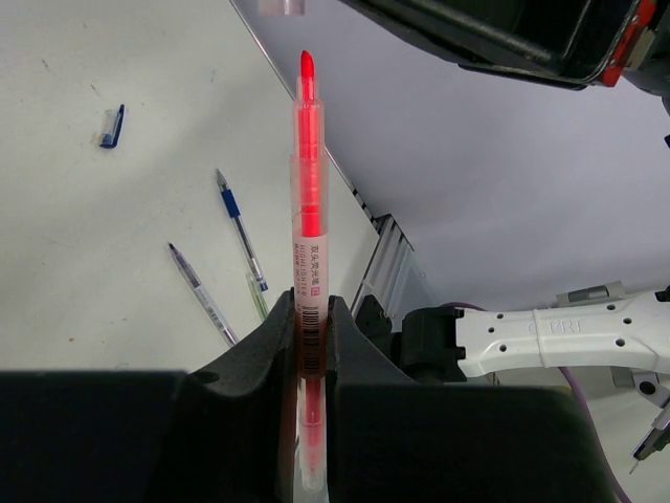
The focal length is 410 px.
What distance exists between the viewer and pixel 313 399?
0.422ft

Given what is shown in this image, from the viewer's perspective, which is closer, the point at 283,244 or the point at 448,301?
the point at 283,244

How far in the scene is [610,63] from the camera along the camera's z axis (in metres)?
0.102

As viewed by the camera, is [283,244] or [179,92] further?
[283,244]

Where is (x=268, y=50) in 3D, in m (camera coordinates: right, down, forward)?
(-0.098, -0.306, 0.614)

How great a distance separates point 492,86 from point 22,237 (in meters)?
0.551

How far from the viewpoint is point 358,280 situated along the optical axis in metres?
0.607

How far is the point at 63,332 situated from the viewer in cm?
28.3

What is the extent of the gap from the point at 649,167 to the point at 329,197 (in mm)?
443

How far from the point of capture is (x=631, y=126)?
1.736 ft

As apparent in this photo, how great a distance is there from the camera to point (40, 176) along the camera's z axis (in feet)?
0.969

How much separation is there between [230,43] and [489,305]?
63.7cm

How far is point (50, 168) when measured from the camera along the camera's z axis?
11.92 inches

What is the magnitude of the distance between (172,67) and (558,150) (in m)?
0.513

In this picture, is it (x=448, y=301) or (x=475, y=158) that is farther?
(x=448, y=301)

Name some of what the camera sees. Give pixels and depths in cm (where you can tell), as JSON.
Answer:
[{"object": "green-clear pen", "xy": [257, 299]}, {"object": "grey-purple pen", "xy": [199, 293], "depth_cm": 37.5}, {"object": "small dark blue tube cap", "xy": [112, 126], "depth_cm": 35.1}, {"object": "thin red-pink plastic stick pen", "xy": [308, 199], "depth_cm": 10.8}]

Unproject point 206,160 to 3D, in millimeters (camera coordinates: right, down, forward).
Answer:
(-133, -98, 427)

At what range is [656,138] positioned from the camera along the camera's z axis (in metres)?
0.530
